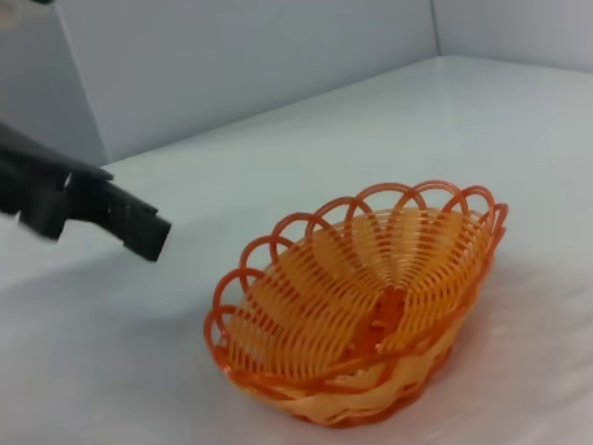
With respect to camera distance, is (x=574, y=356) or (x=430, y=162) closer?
(x=574, y=356)

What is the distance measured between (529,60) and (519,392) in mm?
532

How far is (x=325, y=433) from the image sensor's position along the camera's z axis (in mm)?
311

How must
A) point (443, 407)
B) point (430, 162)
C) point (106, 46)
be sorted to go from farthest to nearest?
point (106, 46), point (430, 162), point (443, 407)

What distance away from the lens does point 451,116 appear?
2.208ft

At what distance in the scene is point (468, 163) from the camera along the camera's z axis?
21.93 inches

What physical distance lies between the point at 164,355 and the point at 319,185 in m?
0.226

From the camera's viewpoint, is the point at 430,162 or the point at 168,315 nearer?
the point at 168,315

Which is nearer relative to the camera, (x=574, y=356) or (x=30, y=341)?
(x=574, y=356)

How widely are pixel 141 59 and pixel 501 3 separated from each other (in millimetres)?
361

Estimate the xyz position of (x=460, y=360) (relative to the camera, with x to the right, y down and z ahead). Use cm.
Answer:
(6.9, 5.8, 33.7)

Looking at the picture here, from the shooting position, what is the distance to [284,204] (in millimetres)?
567

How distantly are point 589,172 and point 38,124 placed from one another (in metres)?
0.798

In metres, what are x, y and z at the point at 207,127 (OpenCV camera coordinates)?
(-0.095, -0.102, 0.840)

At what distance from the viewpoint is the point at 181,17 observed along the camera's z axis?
0.797 m

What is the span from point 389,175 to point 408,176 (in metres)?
0.018

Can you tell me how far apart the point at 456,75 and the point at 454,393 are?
53.9 centimetres

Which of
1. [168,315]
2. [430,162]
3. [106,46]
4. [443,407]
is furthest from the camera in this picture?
[106,46]

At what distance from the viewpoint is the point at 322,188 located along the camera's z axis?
1.897ft

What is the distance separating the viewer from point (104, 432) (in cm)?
34.8

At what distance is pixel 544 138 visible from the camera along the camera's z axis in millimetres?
568

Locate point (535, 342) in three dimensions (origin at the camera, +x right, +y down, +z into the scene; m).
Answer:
(0.100, 0.050, 0.337)

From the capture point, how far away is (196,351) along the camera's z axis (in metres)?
0.396
